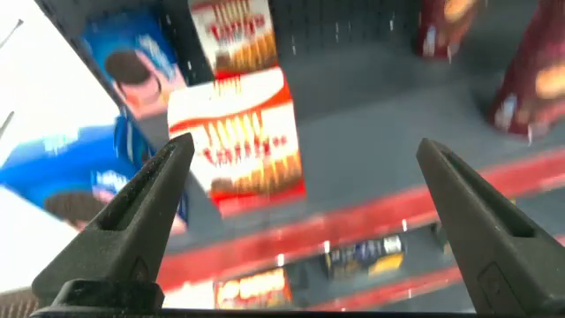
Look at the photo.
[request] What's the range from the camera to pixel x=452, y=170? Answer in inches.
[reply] about 3.8 inches
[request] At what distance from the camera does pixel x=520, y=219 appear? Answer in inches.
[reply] about 3.0 inches
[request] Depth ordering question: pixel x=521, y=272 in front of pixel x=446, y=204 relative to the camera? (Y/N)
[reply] Y
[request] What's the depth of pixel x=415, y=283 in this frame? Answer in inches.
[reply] about 25.0 inches
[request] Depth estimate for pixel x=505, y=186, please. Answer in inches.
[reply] about 13.1 inches
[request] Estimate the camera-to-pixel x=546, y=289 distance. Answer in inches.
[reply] about 2.4 inches
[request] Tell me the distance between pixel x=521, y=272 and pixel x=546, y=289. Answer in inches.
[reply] about 0.2 inches
